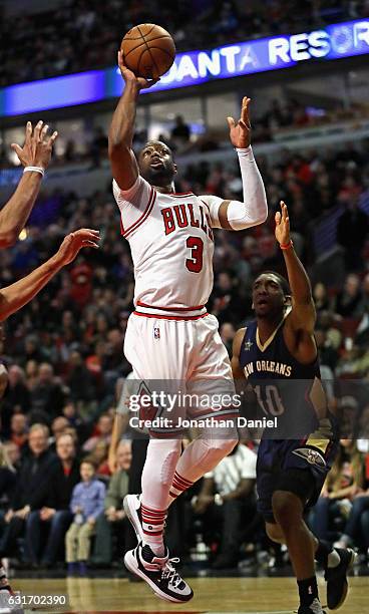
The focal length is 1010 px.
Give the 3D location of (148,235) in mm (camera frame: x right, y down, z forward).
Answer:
(-211, -424, 5973)

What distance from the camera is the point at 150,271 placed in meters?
5.94

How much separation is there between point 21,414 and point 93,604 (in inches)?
252

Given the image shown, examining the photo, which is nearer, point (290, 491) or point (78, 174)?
point (290, 491)

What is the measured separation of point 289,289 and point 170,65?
1.94m

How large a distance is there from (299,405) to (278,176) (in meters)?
11.9

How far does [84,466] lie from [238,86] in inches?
504

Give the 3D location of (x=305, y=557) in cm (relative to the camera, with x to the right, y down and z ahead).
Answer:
(72, 149, 601)

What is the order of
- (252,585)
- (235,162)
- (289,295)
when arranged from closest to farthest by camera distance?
(289,295) < (252,585) < (235,162)

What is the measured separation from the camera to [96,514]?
10.5 m

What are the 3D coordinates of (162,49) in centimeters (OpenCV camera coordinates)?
(-12, -148, 580)

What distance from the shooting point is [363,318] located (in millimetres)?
13562

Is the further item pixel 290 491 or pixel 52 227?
pixel 52 227

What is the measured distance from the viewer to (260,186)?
20.2 ft

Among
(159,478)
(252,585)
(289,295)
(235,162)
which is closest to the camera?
(159,478)

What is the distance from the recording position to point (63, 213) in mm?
22109

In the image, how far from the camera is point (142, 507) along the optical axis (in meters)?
5.94

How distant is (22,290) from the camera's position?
539 cm

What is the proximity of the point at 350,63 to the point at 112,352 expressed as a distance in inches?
244

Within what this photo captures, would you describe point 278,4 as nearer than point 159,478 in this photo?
No

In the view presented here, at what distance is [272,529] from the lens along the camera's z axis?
670cm

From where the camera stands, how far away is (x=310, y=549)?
237 inches

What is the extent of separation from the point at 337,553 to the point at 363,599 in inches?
30.7
